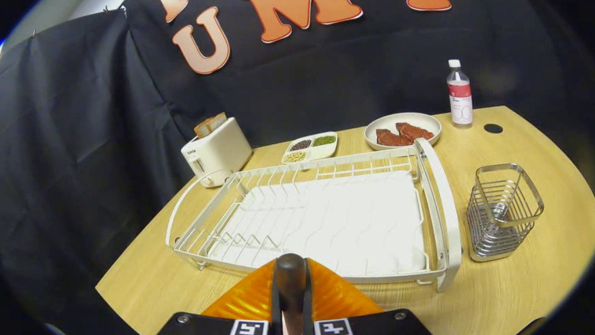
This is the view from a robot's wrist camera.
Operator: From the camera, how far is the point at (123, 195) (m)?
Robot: 0.811 m.
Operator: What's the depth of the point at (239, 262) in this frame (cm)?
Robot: 33.1 cm.
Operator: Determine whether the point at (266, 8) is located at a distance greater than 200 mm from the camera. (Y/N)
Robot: Y.
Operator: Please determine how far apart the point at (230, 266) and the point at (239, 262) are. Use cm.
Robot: 5.0 cm.
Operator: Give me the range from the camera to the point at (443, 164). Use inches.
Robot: 14.8 in.
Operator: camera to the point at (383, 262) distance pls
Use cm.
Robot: 24.9 cm.
